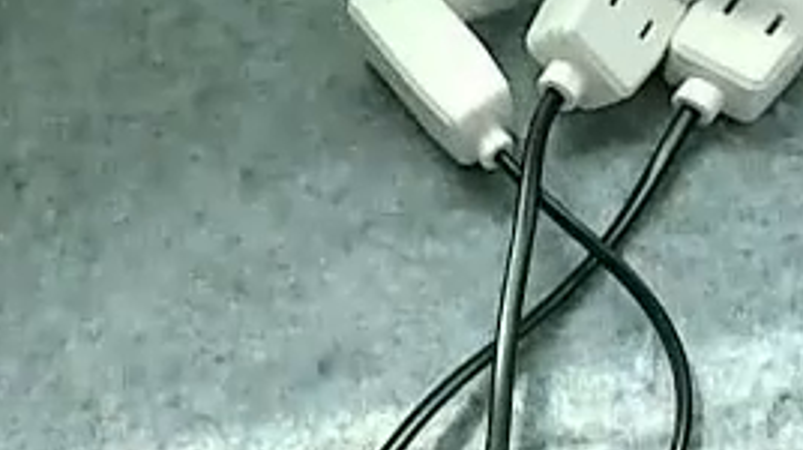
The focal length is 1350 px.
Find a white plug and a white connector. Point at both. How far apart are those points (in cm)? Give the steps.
White plug: pixel (423, 46), depth ≈ 34.3 cm
White connector: pixel (756, 31), depth ≈ 33.9 cm
Difference across the image ≈ 8.2 cm
Depth difference = 34.3 - 33.9 = 0.4 cm
Distance = √(difference across the image² + depth difference²) = √(8.2² + 0.4²) = 8.2 cm
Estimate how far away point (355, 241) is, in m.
0.351
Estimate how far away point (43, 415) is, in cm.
34.3
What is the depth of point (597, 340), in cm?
33.0
